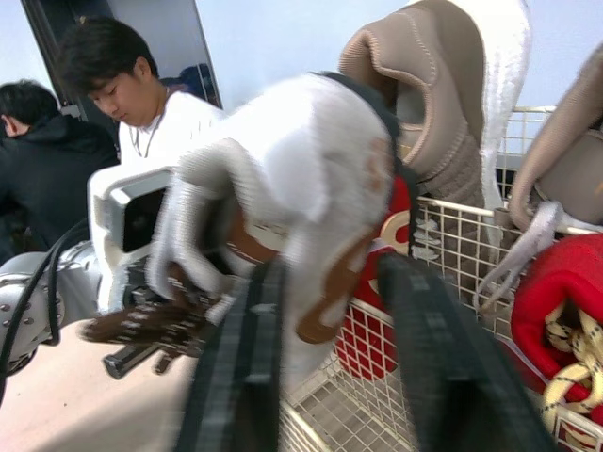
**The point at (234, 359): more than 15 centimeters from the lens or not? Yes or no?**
No.

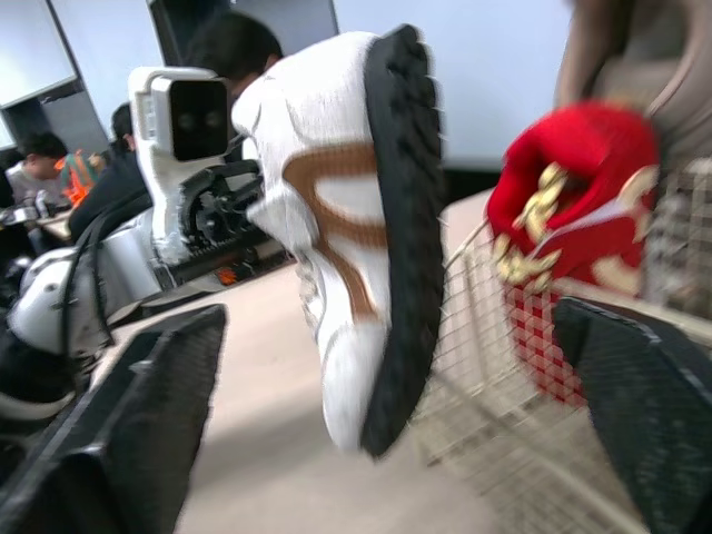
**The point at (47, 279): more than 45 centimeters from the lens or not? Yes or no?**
No.

